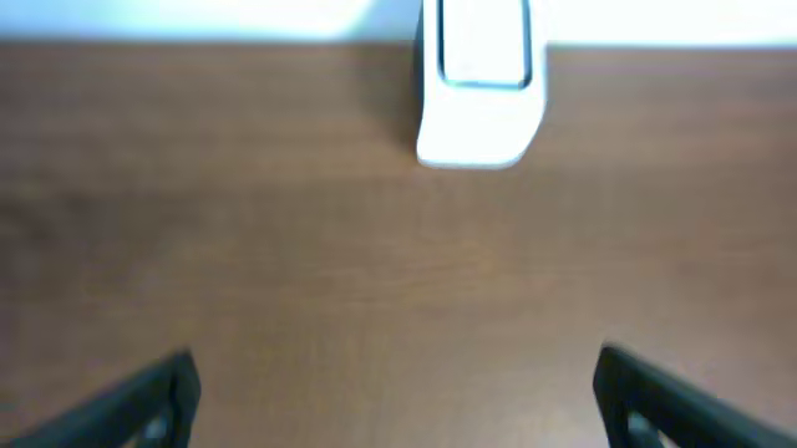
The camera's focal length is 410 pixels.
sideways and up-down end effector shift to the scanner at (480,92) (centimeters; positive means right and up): (5.8, 3.0)
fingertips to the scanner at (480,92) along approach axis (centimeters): 23.1
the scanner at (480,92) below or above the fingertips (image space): above
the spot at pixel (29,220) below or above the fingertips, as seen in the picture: above
